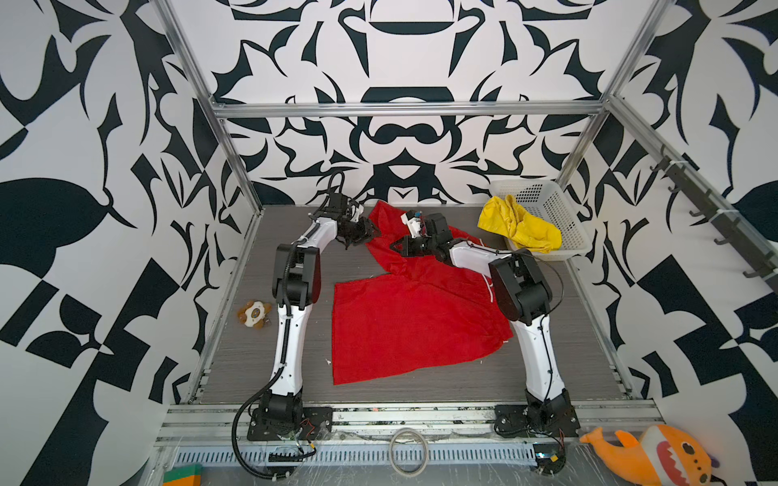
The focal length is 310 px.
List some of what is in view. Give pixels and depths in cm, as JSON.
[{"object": "aluminium frame crossbar", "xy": [602, 106], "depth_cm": 94.4}, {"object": "yellow shorts", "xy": [502, 215], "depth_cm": 104.0}, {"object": "brown white paw toy", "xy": [255, 313], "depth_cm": 91.1}]
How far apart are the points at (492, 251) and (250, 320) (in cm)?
70.4
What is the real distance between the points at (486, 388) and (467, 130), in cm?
79.7
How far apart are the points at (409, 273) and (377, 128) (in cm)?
49.8
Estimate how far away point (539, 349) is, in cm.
63.2
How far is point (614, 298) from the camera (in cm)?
92.3
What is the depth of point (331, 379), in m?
0.831
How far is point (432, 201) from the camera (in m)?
1.286
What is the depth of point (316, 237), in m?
0.743
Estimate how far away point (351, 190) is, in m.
1.237
